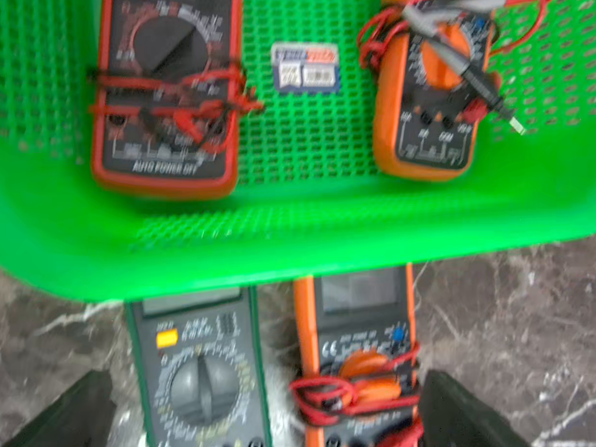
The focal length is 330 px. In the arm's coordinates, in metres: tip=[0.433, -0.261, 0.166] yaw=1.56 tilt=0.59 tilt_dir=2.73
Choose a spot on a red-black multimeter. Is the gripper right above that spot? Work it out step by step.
Red-black multimeter: at (167, 58)
Where the gripper would land: (217, 298)
Offset right in the image ≈ -0.032 m
Offset up in the image ≈ 0.139 m
Image right, in the arm's axes = (cos(yaw), sin(yaw)) = (cos(1.56), sin(1.56)) = (0.011, 1.000)
Image up, in the arm's axes = (-sin(yaw), cos(yaw)) = (-1.000, 0.011)
Move = offset right × image right + offset up × image up = -0.032 × (0.011, 1.000) + 0.139 × (-1.000, 0.011) = (-0.139, -0.030) m
Target = tip + move = (0.433, -0.261) + (-0.139, -0.030) = (0.294, -0.291) m
Length of the move = √((-0.139)² + (-0.030)²) = 0.142 m
Lined up (within 0.02 m)? 0.142 ≥ 0.02, so no
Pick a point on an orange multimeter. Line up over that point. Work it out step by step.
Orange multimeter: at (431, 56)
Where the gripper would land: (217, 298)
Offset right in the image ≈ 0.145 m
Offset up in the image ≈ 0.156 m
Image right, in the arm's axes = (cos(yaw), sin(yaw)) = (cos(1.56), sin(1.56)) = (0.011, 1.000)
Image up, in the arm's axes = (-sin(yaw), cos(yaw)) = (-1.000, 0.011)
Move = offset right × image right + offset up × image up = 0.145 × (0.011, 1.000) + 0.156 × (-1.000, 0.011) = (-0.154, 0.147) m
Target = tip + move = (0.433, -0.261) + (-0.154, 0.147) = (0.279, -0.114) m
Length of the move = √((-0.154)² + 0.147²) = 0.213 m
Lined up to begin with (within 0.02 m)? 0.213 ≥ 0.02, so no
